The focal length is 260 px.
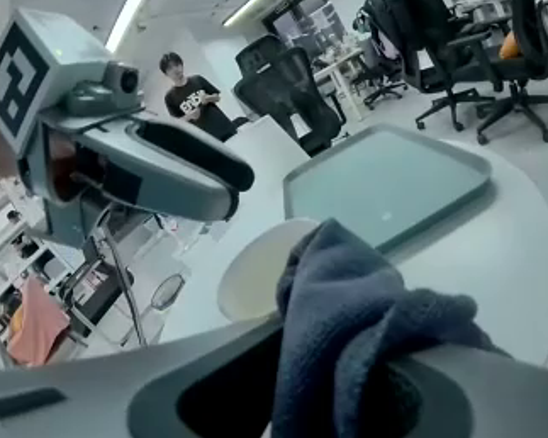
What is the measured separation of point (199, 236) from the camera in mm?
1286

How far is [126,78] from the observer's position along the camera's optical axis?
0.528 ft

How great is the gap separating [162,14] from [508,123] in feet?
14.706

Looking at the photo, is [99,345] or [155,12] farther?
[155,12]

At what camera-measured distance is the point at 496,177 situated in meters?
0.197

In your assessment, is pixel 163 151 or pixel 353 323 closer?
pixel 353 323

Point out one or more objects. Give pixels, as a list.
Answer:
- mug [257, 269]
- cloth [336, 357]

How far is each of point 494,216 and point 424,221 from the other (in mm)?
62

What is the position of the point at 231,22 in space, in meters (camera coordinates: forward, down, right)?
(3.969, -3.600, -0.874)

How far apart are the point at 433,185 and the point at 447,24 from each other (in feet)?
5.454

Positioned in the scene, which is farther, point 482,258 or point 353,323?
point 482,258

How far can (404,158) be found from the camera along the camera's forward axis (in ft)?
1.102

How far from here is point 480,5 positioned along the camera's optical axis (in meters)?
1.805

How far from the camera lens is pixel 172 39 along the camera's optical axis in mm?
3980

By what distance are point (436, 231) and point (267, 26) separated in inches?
233.25

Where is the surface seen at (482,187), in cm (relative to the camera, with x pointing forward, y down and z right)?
(19.2, -2.6, 19.3)

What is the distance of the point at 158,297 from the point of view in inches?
54.84

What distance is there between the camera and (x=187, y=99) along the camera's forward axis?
7.175ft
